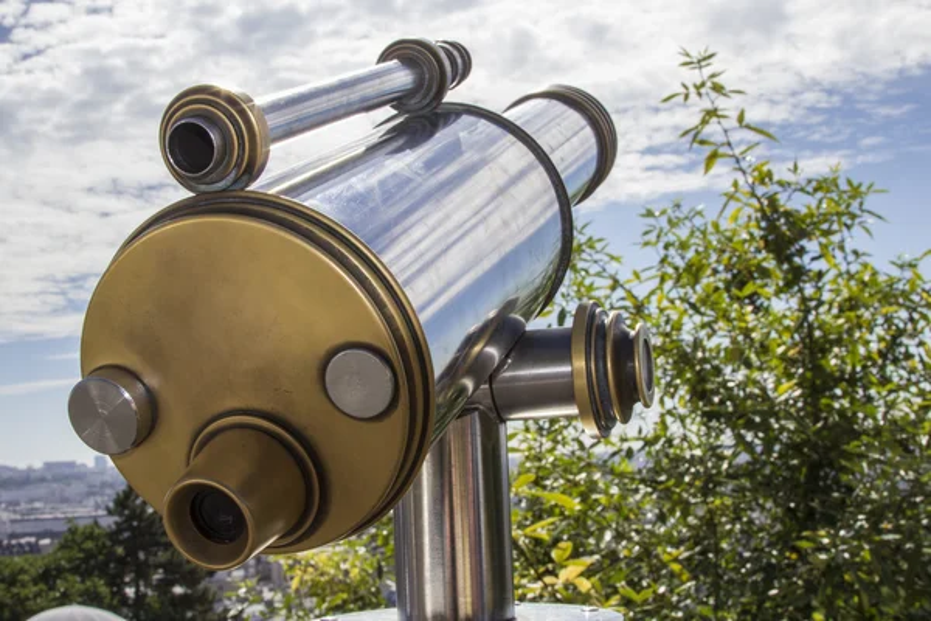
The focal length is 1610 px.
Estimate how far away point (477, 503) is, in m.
1.255
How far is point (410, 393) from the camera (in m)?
0.987
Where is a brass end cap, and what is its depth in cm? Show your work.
Location: (609, 368)
Edge pixels: (596, 303), (610, 432)
Apparent span = √((610 - 596)² + (432 - 303)²) = 130 px
Actual span ≈ 10.3 cm
Depth = focal length × actual span / apparent span = 1610 × 10.3 / 130 = 127.6 cm
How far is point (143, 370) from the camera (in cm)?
102.5
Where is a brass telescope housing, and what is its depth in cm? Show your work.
Location: (349, 315)
Edge pixels: (98, 451), (615, 152)
Apparent span = √((615 - 98)² + (451 - 152)²) = 597 px
Actual span ≈ 37.7 cm
Depth = focal length × actual span / apparent span = 1610 × 37.7 / 597 = 101.7 cm
